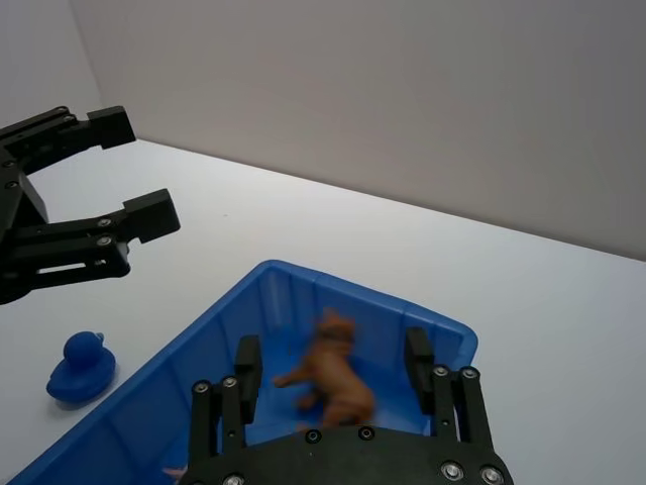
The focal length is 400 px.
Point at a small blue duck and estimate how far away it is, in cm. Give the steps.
Location: (82, 369)
Edges: (62, 359), (112, 382)
Span in pixels = √((112 - 62)² + (382 - 359)²) = 55 px
Physical span ≈ 4.3 cm
Depth = focal length · physical span / span in pixels = 400 · 4.3 / 55 = 31.3 cm
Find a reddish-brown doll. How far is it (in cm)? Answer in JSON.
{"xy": [333, 382], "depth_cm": 27.8}
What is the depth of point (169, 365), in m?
0.26
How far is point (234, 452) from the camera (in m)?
0.11
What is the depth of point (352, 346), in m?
0.33
